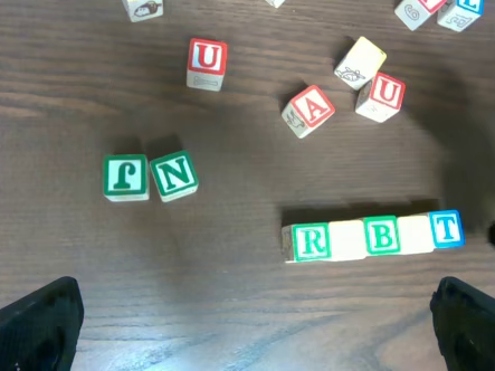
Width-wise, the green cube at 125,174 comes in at 0.030 m.
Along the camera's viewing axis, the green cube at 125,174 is 0.262 m out.
